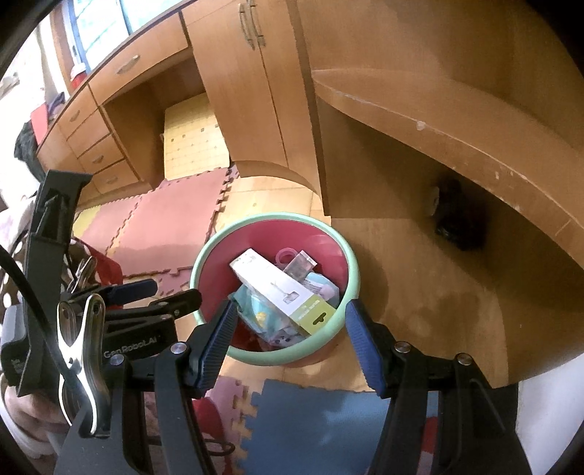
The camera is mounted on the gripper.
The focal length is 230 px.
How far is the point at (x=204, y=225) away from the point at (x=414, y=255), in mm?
685

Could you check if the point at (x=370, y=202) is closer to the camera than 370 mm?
No

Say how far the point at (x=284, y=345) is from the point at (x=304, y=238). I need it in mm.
205

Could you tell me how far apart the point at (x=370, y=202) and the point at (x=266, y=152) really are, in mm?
428

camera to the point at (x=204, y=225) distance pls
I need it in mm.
777

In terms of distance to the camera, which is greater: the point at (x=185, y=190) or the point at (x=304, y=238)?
point at (x=185, y=190)

